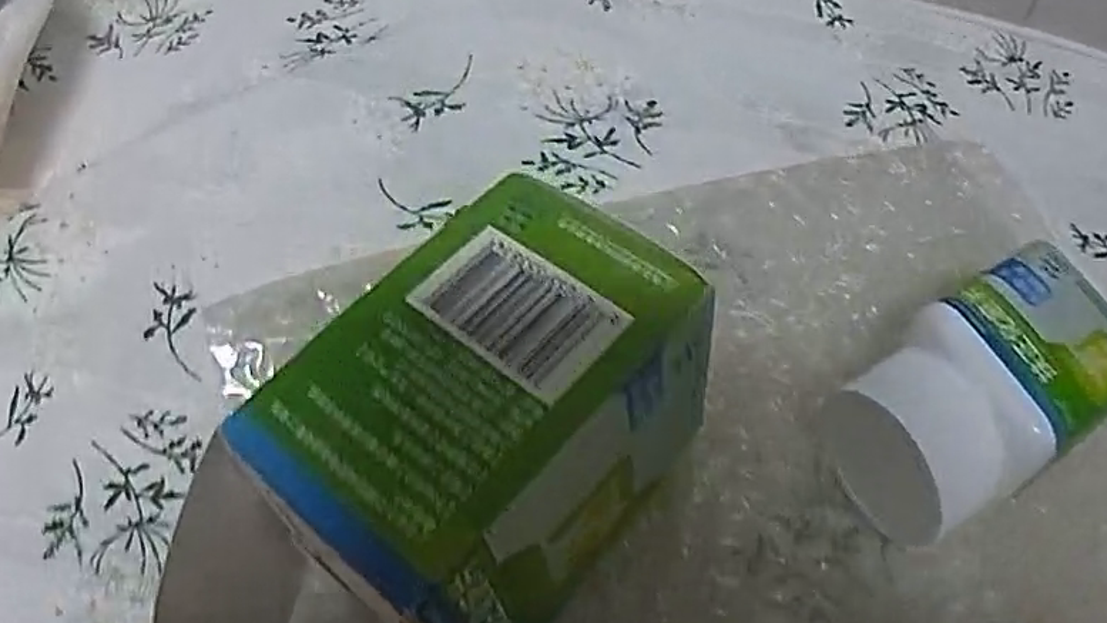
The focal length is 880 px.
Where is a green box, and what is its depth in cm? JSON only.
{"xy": [470, 418], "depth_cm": 13.4}
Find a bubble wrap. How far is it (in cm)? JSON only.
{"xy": [797, 560], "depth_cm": 18.1}
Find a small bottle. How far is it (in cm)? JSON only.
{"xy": [990, 389], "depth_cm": 15.7}
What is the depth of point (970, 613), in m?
0.178
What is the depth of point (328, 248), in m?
0.215
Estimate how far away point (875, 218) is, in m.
0.235
